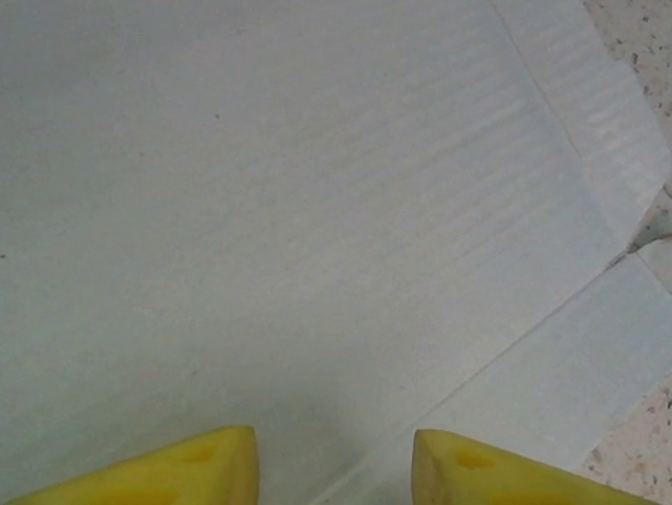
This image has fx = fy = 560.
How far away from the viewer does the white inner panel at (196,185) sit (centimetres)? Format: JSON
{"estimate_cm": 10.3}

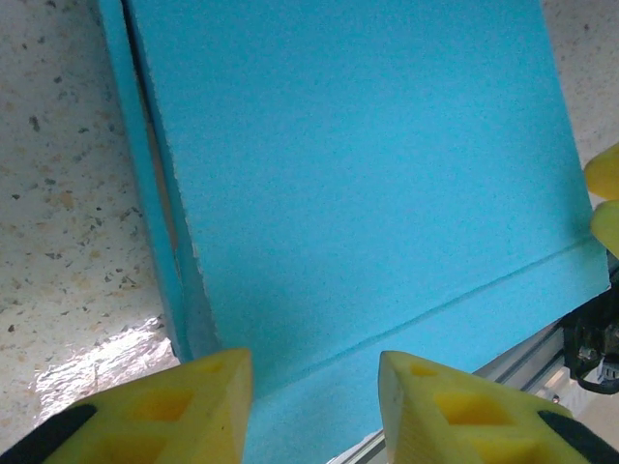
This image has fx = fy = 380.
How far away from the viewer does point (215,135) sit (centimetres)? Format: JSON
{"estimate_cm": 10.4}

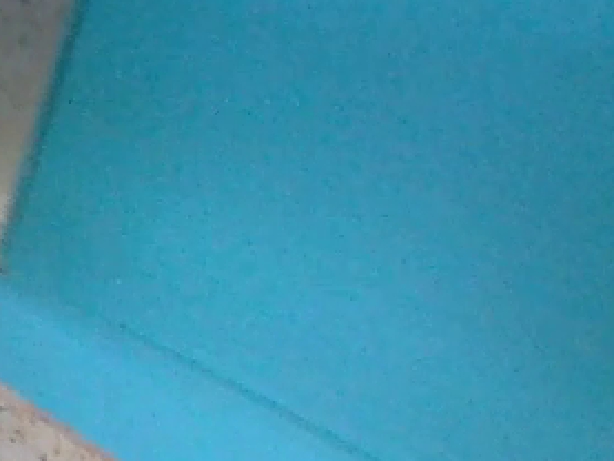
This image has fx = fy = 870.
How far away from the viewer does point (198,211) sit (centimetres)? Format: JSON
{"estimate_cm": 20.1}

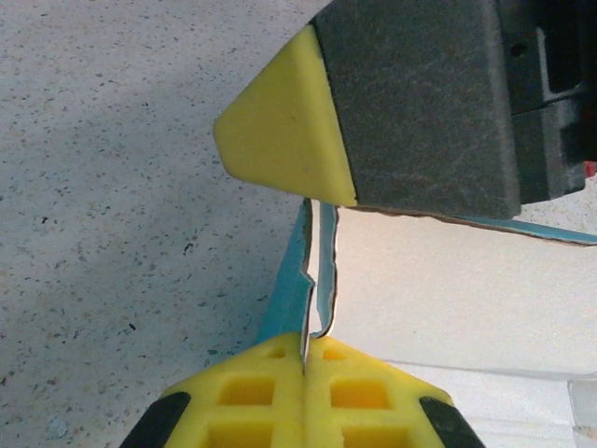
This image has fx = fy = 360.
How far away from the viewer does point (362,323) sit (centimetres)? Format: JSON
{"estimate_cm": 19.1}

